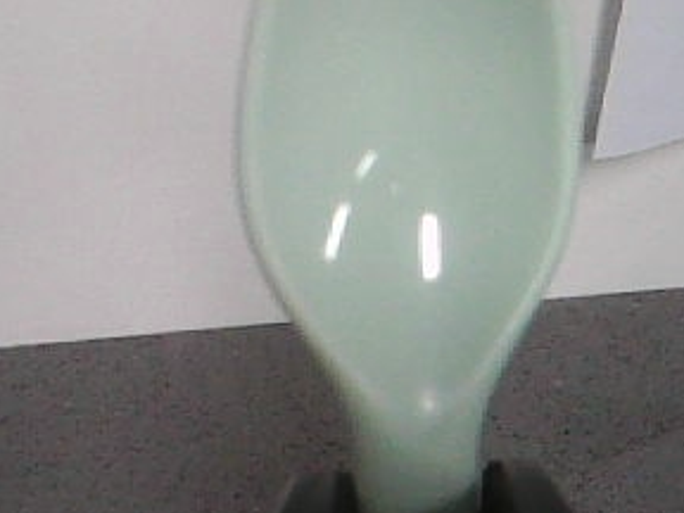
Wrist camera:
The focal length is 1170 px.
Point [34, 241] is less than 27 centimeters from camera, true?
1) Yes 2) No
2
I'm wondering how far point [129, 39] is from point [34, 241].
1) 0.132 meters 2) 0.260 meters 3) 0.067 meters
1
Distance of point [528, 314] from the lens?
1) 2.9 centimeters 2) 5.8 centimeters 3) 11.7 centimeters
3
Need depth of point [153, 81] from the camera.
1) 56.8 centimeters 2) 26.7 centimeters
1
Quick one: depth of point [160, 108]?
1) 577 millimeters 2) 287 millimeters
1
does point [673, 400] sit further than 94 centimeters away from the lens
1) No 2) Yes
1
